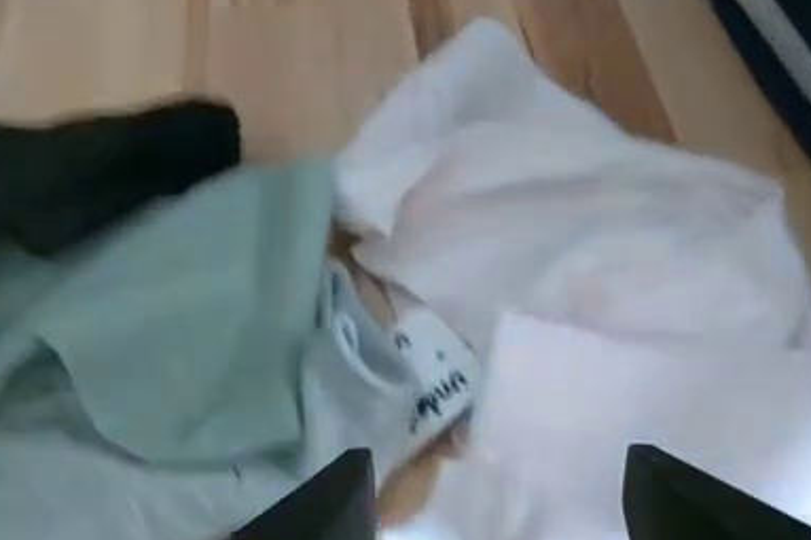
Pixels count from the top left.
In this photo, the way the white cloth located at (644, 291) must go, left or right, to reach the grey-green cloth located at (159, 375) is left.
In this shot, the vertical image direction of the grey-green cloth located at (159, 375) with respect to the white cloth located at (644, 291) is down.
